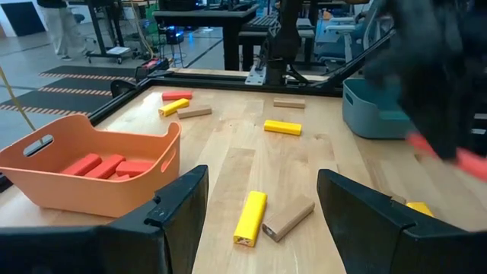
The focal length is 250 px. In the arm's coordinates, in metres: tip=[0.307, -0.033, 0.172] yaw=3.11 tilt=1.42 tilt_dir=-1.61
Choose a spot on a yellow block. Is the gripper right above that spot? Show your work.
Yellow block: pixel (250, 217)
Going straight down, the gripper lands: below the image
Offset right in the image ≈ -0.002 m
Offset up in the image ≈ 0.132 m
Image right, in the arm's axes = (cos(yaw), sin(yaw)) = (cos(3.11), sin(3.11)) = (-1.000, 0.032)
Image up, in the arm's axes = (-sin(yaw), cos(yaw)) = (-0.032, -1.000)
Move = offset right · image right + offset up · image up = -0.002 · (-1.000, 0.032) + 0.132 · (-0.032, -1.000) = (-0.002, -0.132) m
Goal = tip + move = (0.307, -0.033) + (-0.002, -0.132) = (0.305, -0.165) m
Distance to move = √((-0.002)² + (-0.132)²) = 0.132 m
Lined up (within 0.02 m)? 0.132 ≥ 0.02, so no
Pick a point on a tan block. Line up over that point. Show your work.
Tan block: pixel (288, 218)
Going straight down, the gripper lands: below the image
Offset right in the image ≈ 0.044 m
Offset up in the image ≈ 0.131 m
Image right, in the arm's axes = (cos(yaw), sin(yaw)) = (cos(3.11), sin(3.11)) = (-1.000, 0.032)
Image up, in the arm's axes = (-sin(yaw), cos(yaw)) = (-0.032, -1.000)
Move = offset right · image right + offset up · image up = 0.044 · (-1.000, 0.032) + 0.131 · (-0.032, -1.000) = (-0.048, -0.130) m
Goal = tip + move = (0.307, -0.033) + (-0.048, -0.130) = (0.259, -0.163) m
Distance to move = √((-0.048)² + (-0.130)²) = 0.139 m
Lined up already (within 0.02 m)? 0.139 ≥ 0.02, so no
